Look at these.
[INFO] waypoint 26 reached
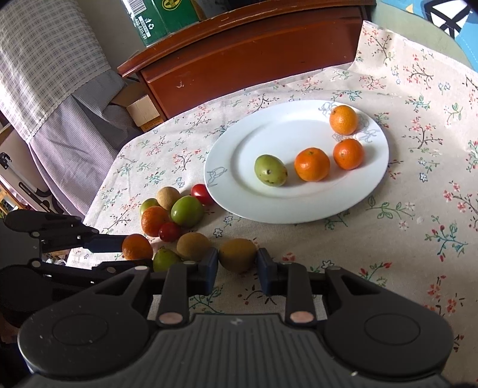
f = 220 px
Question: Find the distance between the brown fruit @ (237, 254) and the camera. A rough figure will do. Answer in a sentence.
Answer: Its depth is about 14 centimetres.

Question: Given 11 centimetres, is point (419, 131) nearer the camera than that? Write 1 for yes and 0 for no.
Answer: 0

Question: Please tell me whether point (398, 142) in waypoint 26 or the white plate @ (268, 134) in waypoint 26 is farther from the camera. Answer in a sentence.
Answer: That's the white plate @ (268, 134) in waypoint 26.

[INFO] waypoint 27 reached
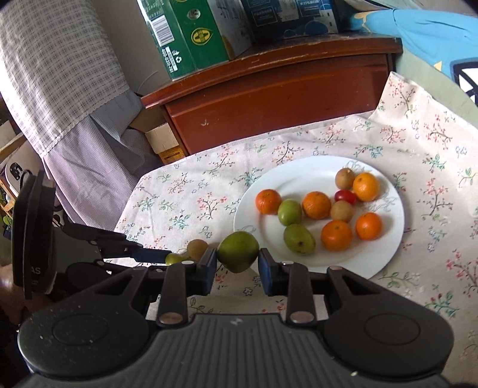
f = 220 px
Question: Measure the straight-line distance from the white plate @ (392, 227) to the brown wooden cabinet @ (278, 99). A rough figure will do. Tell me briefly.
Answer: 28 centimetres or so.

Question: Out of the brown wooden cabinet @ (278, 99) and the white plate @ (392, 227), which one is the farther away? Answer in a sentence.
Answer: The brown wooden cabinet is deeper.

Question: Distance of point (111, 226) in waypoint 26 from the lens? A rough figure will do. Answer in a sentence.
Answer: It's 28 centimetres away.

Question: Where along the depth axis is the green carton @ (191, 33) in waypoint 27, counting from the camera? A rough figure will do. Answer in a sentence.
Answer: I'd estimate 27 centimetres.

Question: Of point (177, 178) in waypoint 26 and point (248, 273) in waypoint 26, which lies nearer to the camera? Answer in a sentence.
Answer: It's point (248, 273) in waypoint 26.

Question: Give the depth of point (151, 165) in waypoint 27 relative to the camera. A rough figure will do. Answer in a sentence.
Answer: Point (151, 165) in waypoint 27 sits about 62 centimetres away.

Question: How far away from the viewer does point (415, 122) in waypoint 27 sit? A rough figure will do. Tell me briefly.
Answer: Depth: 26 centimetres.

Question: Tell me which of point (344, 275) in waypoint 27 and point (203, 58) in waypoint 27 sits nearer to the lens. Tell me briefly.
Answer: Point (344, 275) in waypoint 27, I think.

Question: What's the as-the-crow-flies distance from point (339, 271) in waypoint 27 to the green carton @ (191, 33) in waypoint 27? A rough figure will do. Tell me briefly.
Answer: roughly 37 centimetres

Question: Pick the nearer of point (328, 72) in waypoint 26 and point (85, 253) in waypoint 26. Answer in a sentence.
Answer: That's point (85, 253) in waypoint 26.

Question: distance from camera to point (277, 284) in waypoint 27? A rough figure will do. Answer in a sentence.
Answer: That's 9 centimetres.

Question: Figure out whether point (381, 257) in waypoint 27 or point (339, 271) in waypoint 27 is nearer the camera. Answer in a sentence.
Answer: It looks like point (339, 271) in waypoint 27 is nearer.

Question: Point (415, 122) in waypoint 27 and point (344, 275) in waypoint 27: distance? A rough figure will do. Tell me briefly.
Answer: Approximately 35 centimetres.

